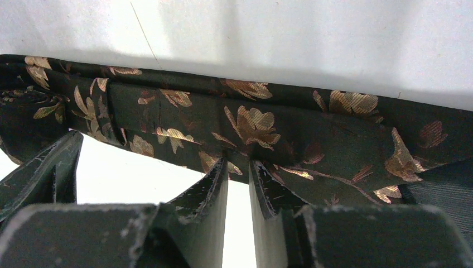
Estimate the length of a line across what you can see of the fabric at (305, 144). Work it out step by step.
Real size ≈ 25.1 cm
Opposite edges: (64, 117), (454, 162)
Size in pixels = √((454 - 64)² + (162 - 117)²) = 393 px
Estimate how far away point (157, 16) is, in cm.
13.1
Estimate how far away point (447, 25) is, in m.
0.089
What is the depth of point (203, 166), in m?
0.163
